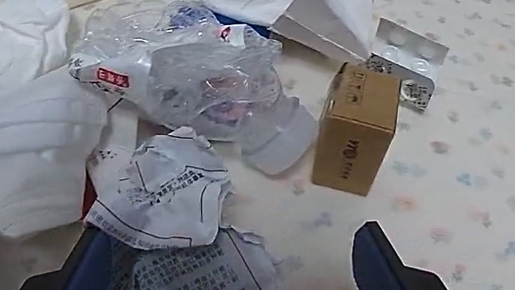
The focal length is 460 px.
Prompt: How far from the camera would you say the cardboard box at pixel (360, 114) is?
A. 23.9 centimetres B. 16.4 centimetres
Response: B.

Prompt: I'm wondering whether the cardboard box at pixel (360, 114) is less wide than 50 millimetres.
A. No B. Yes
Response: B.

